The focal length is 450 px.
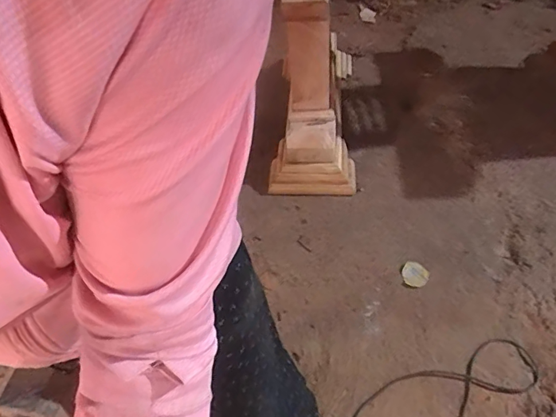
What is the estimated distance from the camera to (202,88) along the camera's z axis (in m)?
0.173

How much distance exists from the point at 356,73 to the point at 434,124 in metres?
0.421

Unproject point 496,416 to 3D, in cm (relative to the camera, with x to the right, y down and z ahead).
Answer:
(52.8, 50.2, 109.2)

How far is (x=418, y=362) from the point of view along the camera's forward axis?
1.177 m

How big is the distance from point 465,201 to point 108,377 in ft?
4.392

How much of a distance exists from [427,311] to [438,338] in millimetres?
77

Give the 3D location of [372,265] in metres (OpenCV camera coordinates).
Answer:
(0.286, 0.173, 1.374)

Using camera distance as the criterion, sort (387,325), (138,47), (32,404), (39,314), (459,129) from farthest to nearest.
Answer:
(459,129) → (387,325) → (32,404) → (39,314) → (138,47)

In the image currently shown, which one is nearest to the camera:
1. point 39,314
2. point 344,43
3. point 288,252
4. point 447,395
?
point 39,314

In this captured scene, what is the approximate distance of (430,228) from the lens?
4.682 feet

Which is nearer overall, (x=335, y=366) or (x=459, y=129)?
(x=335, y=366)

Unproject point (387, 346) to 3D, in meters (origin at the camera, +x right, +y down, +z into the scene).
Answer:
(0.294, 0.371, 1.212)

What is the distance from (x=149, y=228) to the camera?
21.6cm

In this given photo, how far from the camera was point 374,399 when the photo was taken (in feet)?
3.714

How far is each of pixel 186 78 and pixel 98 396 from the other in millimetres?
232

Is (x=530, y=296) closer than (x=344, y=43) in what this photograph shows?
Yes

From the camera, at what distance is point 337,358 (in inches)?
47.39

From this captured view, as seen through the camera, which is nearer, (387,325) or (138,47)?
(138,47)

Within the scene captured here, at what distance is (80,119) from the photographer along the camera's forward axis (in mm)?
166

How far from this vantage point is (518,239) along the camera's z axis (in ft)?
4.526

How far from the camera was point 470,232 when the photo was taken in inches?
55.13

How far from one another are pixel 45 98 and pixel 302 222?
134.5 centimetres

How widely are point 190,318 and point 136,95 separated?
0.161 m
